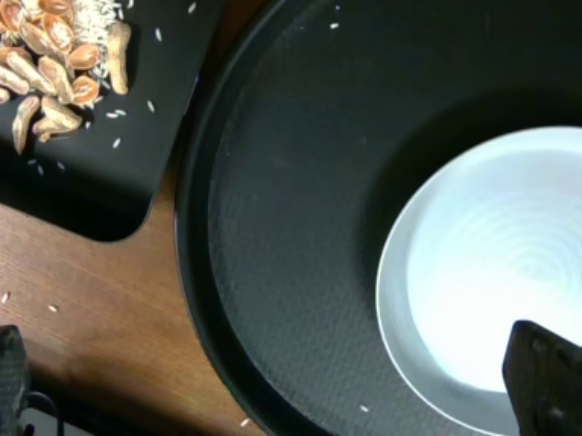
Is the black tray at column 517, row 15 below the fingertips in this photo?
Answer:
No.
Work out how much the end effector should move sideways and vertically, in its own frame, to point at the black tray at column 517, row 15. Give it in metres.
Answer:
Aligning the claw with the black tray at column 517, row 15 in the tool frame takes 0.135 m to the right and 0.033 m up.
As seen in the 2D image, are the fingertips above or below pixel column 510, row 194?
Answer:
In the 2D image, the fingertips are below pixel column 510, row 194.
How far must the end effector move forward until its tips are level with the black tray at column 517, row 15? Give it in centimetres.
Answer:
21.0 cm.
